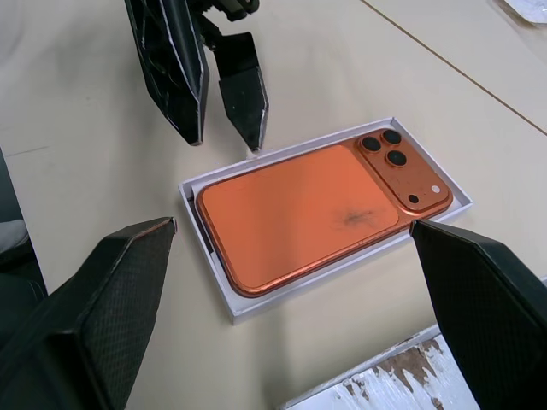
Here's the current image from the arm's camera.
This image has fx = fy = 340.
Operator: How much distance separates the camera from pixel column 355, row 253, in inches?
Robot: About 8.3 inches.
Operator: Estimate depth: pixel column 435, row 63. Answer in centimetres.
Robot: About 36.1 centimetres.
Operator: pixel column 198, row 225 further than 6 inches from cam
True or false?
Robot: True.
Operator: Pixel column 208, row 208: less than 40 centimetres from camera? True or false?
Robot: True.
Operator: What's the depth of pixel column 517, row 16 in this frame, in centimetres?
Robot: About 43.7 centimetres.
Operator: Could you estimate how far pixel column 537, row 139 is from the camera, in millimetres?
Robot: About 309 millimetres.
